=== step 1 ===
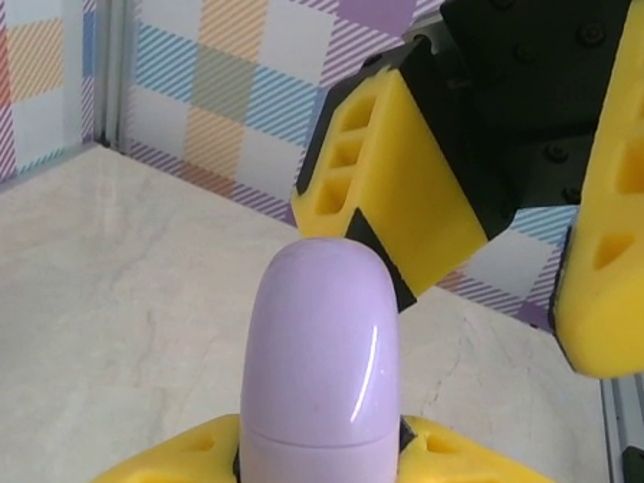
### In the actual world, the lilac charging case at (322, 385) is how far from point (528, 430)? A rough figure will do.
About 55 cm, straight-line.

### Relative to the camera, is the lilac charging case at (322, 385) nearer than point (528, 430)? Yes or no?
Yes.

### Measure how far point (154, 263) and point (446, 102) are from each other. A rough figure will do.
Around 51 cm.

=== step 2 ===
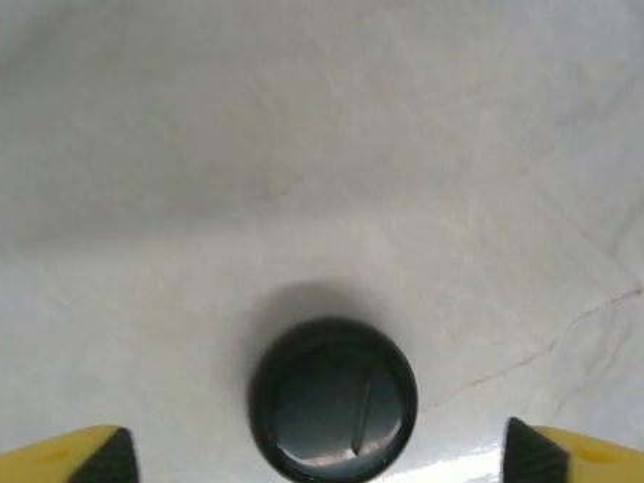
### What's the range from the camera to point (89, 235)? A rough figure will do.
Depth: 16 cm.

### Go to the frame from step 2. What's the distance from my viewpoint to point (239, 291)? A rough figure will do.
Maybe 17 cm.

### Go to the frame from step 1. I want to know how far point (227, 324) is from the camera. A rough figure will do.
Approximately 56 cm.

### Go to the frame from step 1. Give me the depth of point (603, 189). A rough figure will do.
9 cm, roughly.

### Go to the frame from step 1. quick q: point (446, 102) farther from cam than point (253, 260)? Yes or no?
No.

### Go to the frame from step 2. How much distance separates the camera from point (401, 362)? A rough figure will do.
Its depth is about 16 cm.

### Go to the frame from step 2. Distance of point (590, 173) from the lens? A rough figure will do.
Looks like 18 cm.

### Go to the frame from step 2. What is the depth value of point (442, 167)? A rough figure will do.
Estimated at 18 cm.

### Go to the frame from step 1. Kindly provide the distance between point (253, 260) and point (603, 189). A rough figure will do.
~59 cm

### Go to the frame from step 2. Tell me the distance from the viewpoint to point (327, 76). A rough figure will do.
I'd say 17 cm.

